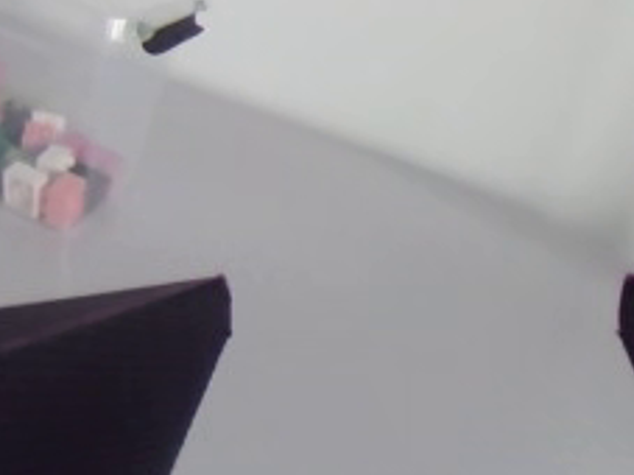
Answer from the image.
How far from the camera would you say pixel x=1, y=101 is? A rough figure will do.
Close to 41 centimetres.
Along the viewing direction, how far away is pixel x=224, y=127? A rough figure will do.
Around 73 centimetres.
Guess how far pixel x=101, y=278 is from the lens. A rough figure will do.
Looks like 44 centimetres.
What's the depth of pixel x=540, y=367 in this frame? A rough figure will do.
About 49 centimetres from the camera.
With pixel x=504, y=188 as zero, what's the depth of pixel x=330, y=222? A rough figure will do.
Around -21 centimetres, I think.
